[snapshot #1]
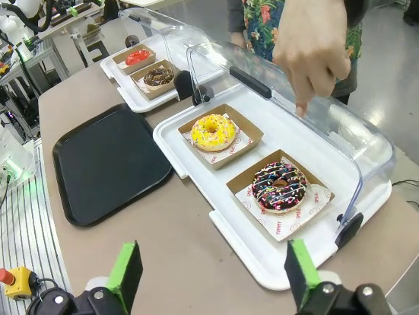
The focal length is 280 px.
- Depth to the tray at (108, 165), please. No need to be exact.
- About 603 mm.
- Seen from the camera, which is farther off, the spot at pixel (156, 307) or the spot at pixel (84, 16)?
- The spot at pixel (84, 16) lies farther out.
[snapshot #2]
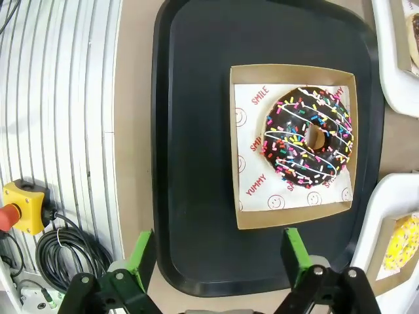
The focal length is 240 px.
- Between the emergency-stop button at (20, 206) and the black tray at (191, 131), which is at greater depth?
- The emergency-stop button is the farther one.
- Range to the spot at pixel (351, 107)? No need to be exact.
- I'd estimate 204 mm.
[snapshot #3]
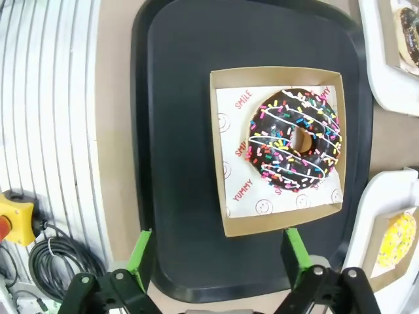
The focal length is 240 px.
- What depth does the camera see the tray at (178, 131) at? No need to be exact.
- The camera is 214 mm from the tray at (178, 131).
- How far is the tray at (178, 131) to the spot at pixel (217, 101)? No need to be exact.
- That's roughly 46 mm.
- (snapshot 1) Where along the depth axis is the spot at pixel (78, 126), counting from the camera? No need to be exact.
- The camera is 720 mm from the spot at pixel (78, 126).
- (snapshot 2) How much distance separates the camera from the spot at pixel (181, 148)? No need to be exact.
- The depth is 223 mm.
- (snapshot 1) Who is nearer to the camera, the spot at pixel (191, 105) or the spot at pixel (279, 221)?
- Looks like the spot at pixel (279, 221).
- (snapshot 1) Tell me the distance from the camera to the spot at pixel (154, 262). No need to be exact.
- Roughly 429 mm.
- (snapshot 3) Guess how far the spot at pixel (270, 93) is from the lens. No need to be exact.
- That's 205 mm.
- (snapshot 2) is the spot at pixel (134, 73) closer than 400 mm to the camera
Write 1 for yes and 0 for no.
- 1
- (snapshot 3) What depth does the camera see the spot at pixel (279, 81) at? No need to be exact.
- Approximately 199 mm.
